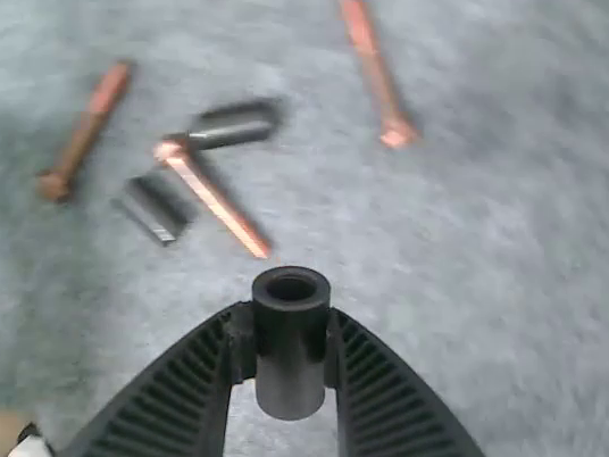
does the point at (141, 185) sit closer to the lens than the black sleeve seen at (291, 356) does no
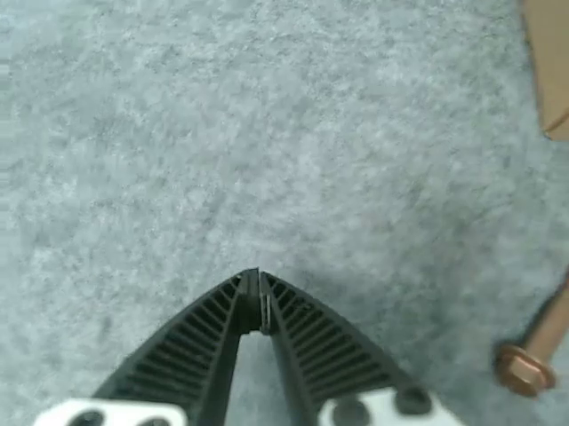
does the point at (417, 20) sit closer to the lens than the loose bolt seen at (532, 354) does no
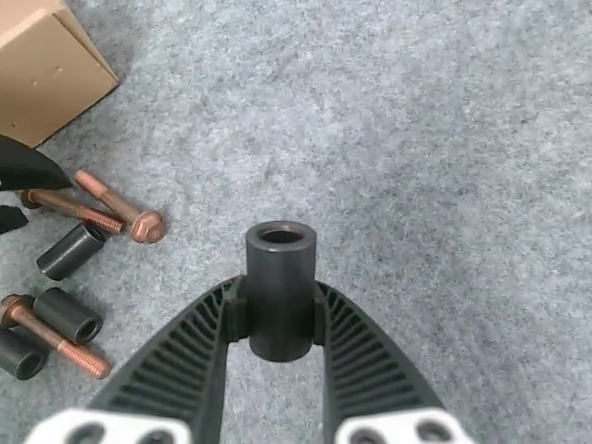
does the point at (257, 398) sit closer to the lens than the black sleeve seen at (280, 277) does no
